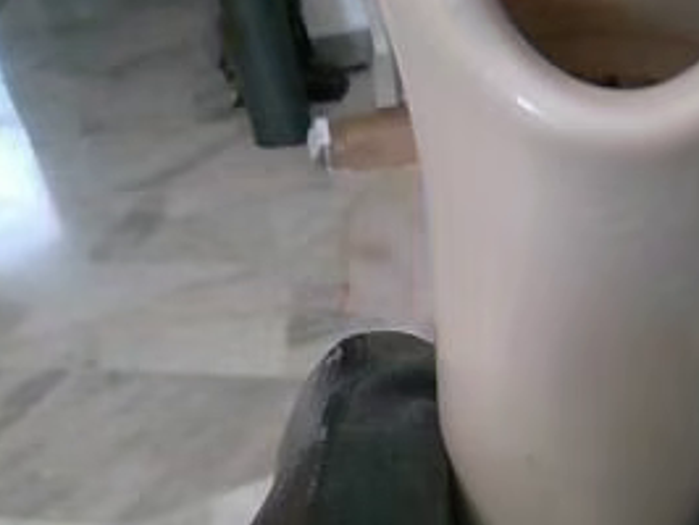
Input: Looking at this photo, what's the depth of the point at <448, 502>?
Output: Approximately 2.9 inches.
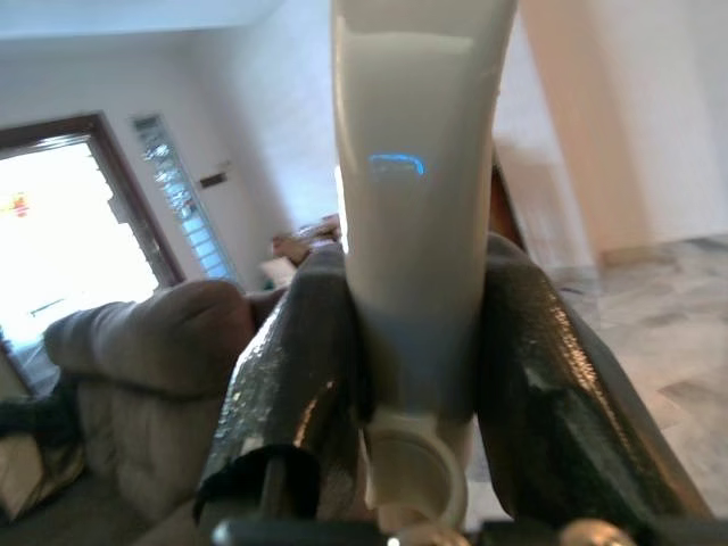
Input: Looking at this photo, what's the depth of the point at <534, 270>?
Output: Approximately 2.8 inches.
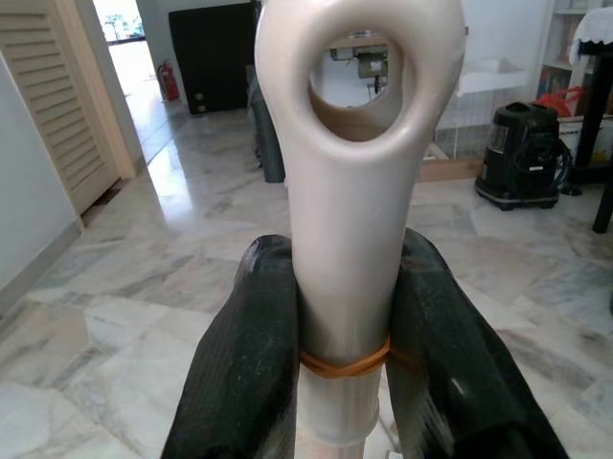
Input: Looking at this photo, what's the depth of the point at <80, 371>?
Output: Approximately 44.4 inches.
